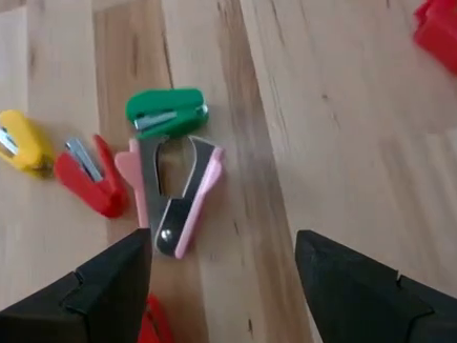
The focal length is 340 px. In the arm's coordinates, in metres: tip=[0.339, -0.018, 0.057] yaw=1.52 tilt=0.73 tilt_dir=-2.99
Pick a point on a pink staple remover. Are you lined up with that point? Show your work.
Pink staple remover: at (167, 214)
Where the gripper would land if lowered vertically: (237, 273)
Offset right in the picture ≈ -0.029 m
Offset up in the picture ≈ 0.026 m
Picture right, in the arm's axes = (cos(yaw), sin(yaw)) = (cos(1.52), sin(1.52)) = (0.051, 0.999)
Picture up, in the arm's axes = (-sin(yaw), cos(yaw)) = (-0.999, 0.051)
Move = offset right · picture right + offset up · picture up = -0.029 · (0.051, 0.999) + 0.026 · (-0.999, 0.051) = (-0.027, -0.028) m
Goal = tip + move = (0.339, -0.018) + (-0.027, -0.028) = (0.312, -0.046) m
Length of the move = √((-0.027)² + (-0.028)²) = 0.039 m
Lined up (within 0.02 m)? 0.039 ≥ 0.02, so no
